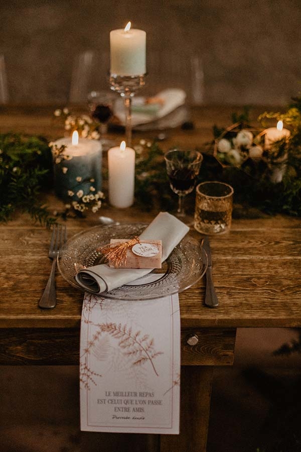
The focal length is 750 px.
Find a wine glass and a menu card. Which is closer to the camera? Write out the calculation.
Wine glass: pixel (182, 174), depth: about 147.9 cm
Menu card: pixel (131, 365), depth: about 121.2 cm
Depths: 121.2 < 147.9
Answer: menu card
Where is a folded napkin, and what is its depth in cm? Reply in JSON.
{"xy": [125, 275], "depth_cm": 125.9}
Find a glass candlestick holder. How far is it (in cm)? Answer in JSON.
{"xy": [127, 95], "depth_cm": 162.9}
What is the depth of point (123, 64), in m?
1.589
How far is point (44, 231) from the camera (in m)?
1.462
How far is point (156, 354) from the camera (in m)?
1.211
